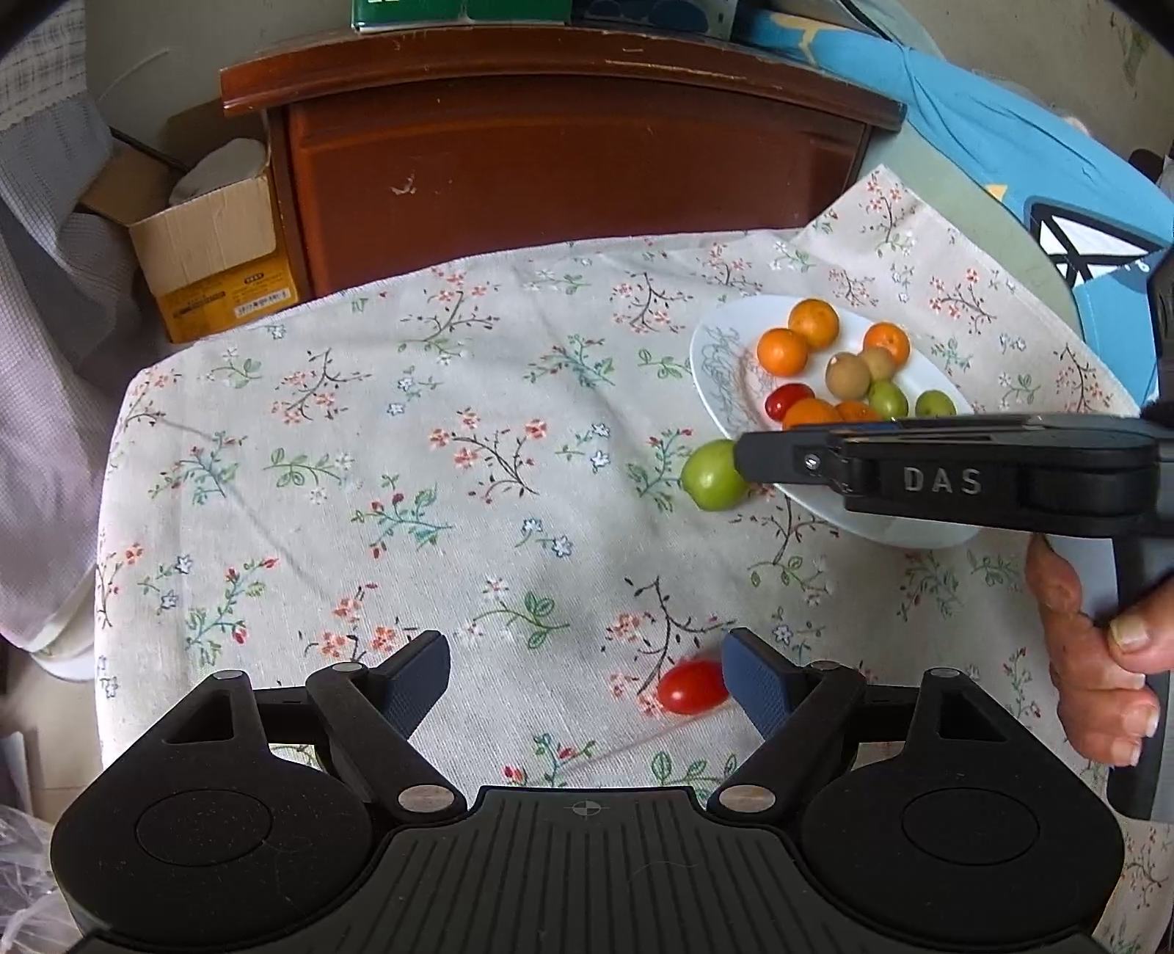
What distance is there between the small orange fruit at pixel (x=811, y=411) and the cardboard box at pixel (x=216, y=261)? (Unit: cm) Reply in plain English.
Straight-line distance, the small orange fruit at pixel (x=811, y=411) to the cardboard box at pixel (x=216, y=261): 44.1 cm.

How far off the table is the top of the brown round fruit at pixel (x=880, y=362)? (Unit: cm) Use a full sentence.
Measured up from the table, the highest point of the brown round fruit at pixel (x=880, y=362) is at 2.6 cm.

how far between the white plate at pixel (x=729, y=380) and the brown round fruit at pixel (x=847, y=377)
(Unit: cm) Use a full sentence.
distance from the white plate at pixel (x=729, y=380) to the brown round fruit at pixel (x=847, y=377) is roughly 7.3 cm

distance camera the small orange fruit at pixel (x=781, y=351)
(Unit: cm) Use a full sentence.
The small orange fruit at pixel (x=781, y=351) appears at a camera distance of 28.4 cm.

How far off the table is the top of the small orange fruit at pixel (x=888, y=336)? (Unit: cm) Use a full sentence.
Measured up from the table, the highest point of the small orange fruit at pixel (x=888, y=336) is at 3.0 cm.

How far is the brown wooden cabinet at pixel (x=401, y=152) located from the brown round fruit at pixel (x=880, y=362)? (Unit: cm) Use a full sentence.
Taking depth into account, the brown wooden cabinet at pixel (x=401, y=152) and the brown round fruit at pixel (x=880, y=362) are 30.5 cm apart.

